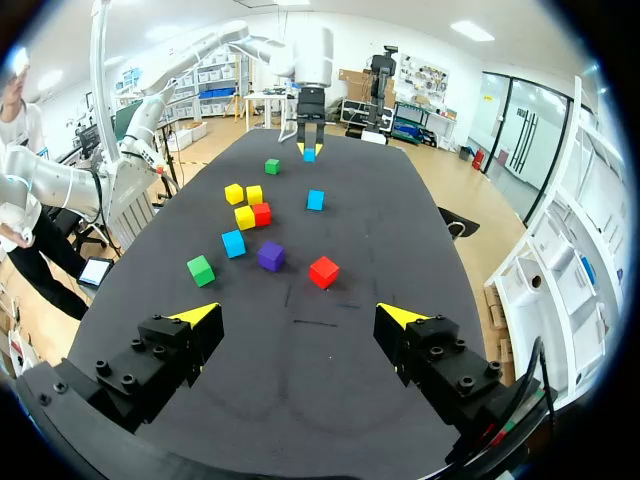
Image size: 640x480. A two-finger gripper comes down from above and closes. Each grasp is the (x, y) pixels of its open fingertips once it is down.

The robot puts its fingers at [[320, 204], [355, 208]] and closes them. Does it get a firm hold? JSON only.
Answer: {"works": false, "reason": "finger_hits_object"}

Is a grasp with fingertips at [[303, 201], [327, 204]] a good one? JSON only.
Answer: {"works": true}

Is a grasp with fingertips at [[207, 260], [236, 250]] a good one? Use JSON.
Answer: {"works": false, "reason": "finger_hits_object"}

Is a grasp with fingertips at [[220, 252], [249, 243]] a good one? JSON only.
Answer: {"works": true}

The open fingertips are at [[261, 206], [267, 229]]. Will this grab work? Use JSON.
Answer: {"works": true}

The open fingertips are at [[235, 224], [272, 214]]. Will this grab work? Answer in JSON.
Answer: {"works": true}

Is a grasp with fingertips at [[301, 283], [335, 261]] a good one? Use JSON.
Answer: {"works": true}

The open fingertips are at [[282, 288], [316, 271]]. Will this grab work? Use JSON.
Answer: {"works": false, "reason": "finger_hits_object"}

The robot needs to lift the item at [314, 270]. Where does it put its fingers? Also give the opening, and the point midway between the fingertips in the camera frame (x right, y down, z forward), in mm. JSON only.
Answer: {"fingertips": [[309, 292], [337, 261]], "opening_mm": 74, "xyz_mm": [26, 64, 306]}

